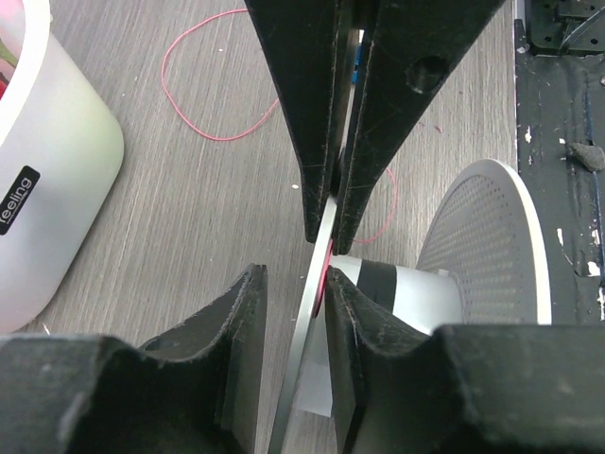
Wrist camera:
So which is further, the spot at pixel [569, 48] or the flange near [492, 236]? spot at pixel [569, 48]
